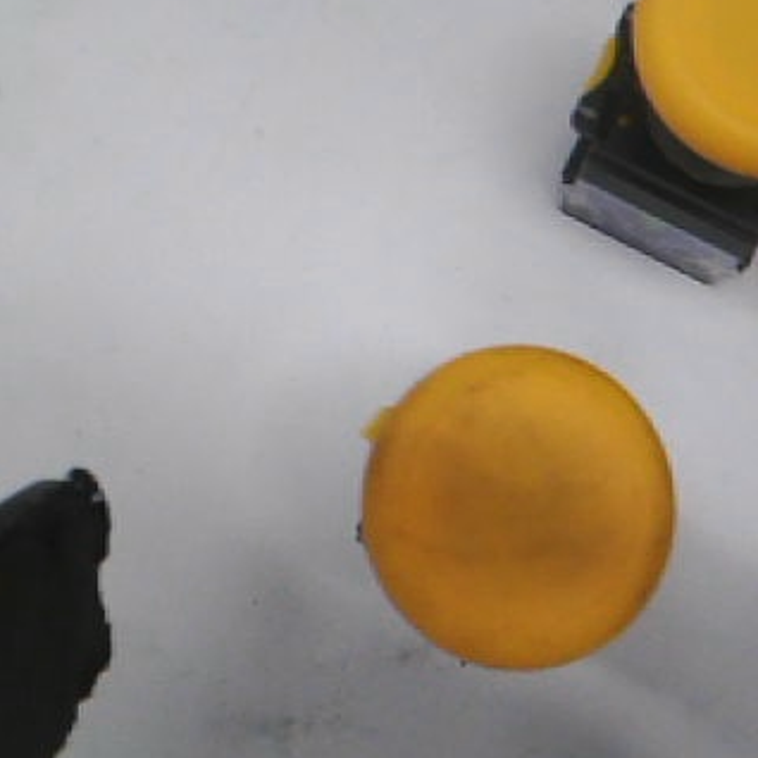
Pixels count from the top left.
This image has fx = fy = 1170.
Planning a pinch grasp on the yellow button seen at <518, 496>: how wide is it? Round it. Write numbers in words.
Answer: Four centimetres.
